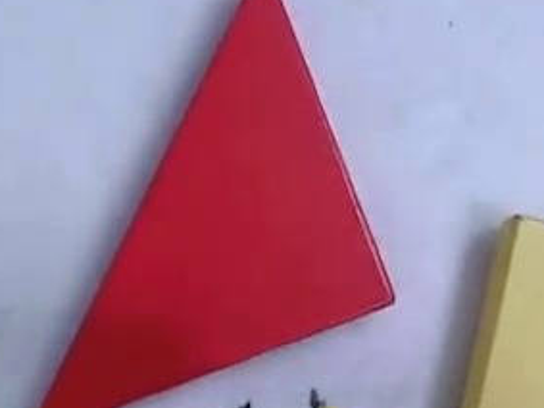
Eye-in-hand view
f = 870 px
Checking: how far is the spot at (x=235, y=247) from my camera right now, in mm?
152 mm
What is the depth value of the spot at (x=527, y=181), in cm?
16.9 cm
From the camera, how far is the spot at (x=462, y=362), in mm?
160 mm
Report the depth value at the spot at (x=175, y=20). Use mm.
167 mm
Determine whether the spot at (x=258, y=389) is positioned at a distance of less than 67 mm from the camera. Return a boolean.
false
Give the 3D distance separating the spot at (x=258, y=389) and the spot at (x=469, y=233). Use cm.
5.0 cm
